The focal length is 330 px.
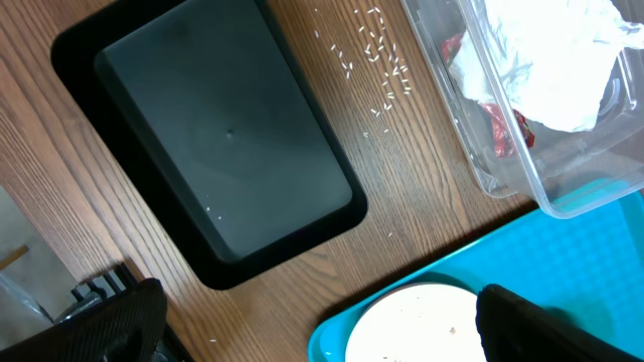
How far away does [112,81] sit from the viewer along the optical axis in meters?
0.314

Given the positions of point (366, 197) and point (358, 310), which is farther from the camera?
point (358, 310)

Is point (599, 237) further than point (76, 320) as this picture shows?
Yes

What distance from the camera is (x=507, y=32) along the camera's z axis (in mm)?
268

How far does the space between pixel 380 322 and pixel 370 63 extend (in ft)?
0.941

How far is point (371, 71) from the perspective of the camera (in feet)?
1.064

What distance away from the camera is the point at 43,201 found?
337 millimetres

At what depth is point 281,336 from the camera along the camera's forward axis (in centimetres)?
38.8

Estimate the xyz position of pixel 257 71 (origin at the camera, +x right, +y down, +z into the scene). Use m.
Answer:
(-0.065, -0.107, 0.317)

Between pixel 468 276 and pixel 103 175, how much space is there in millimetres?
416

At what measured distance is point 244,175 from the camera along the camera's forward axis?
34.0 centimetres

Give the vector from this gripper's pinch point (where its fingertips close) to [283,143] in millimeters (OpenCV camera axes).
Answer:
(-40, -73, 239)

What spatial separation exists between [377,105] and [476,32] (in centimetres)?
12.0

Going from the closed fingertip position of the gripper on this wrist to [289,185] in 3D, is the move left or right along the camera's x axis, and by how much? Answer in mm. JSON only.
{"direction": "left", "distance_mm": 35}

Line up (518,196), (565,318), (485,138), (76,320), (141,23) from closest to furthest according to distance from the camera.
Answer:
(76,320), (141,23), (485,138), (518,196), (565,318)

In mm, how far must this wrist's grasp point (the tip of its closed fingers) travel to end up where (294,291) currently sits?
297

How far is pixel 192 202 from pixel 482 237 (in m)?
0.317

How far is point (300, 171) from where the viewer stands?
1.122 ft

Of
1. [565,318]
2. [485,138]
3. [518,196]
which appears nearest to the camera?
[485,138]

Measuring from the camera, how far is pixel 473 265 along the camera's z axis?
1.235ft

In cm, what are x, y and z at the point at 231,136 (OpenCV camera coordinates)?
(-9.3, -4.6, 33.0)

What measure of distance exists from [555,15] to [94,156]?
0.453 meters

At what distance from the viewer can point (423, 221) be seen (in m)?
0.364

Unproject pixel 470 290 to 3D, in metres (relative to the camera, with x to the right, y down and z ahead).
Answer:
(0.173, 0.128, 0.384)

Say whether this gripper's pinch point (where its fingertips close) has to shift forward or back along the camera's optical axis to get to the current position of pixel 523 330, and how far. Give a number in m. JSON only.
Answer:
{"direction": "back", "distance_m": 0.021}

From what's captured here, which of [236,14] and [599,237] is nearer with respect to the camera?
[236,14]

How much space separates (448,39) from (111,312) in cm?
32.1
